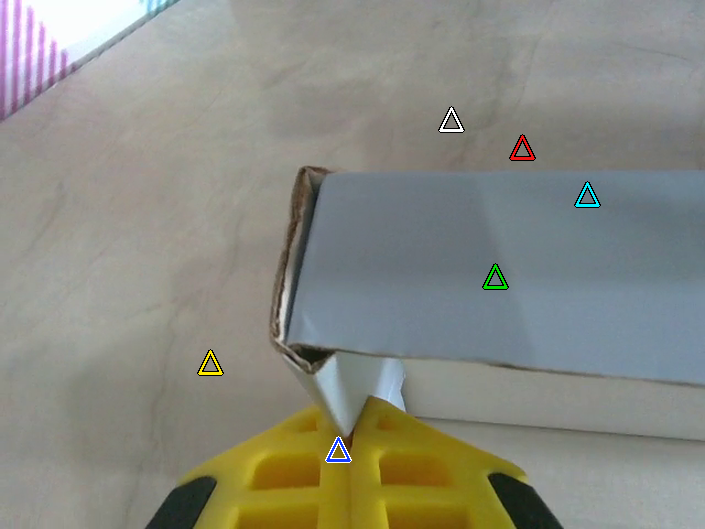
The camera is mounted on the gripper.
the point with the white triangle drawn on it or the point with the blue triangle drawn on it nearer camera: The point with the blue triangle drawn on it
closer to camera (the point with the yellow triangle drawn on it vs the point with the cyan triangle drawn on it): The point with the cyan triangle drawn on it
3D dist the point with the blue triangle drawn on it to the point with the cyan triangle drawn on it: 56 millimetres
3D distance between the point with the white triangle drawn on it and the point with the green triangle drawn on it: 220 millimetres
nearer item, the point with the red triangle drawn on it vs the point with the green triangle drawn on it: The point with the green triangle drawn on it
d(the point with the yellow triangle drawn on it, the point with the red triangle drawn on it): 197 millimetres
